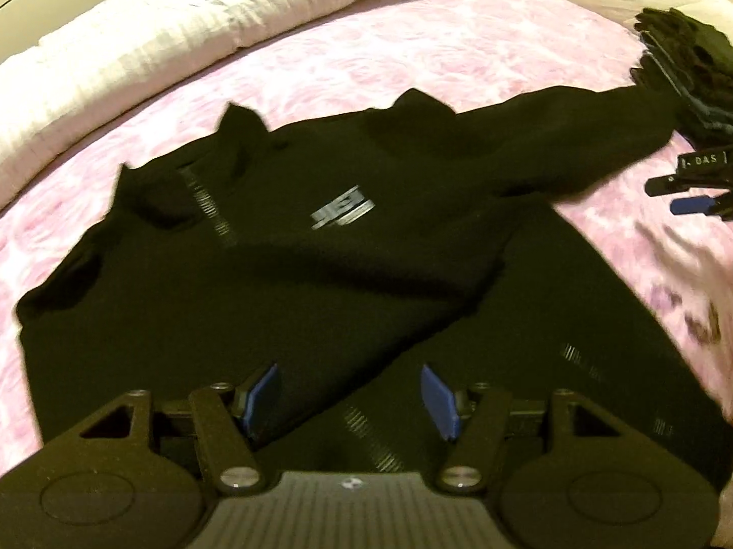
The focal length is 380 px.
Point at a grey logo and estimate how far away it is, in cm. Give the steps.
Position in the image: (340, 213)
Edge pixels: (314, 229), (365, 196)
Size in pixels = sqrt((365 - 314)^2 + (229 - 196)^2) = 61 px
True size: about 5.4 cm
Distance = focal length * true size / size in pixels = 380 * 5.4 / 61 = 33.6 cm
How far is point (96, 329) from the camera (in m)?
0.28
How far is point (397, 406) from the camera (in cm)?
24.0
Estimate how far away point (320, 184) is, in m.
0.34
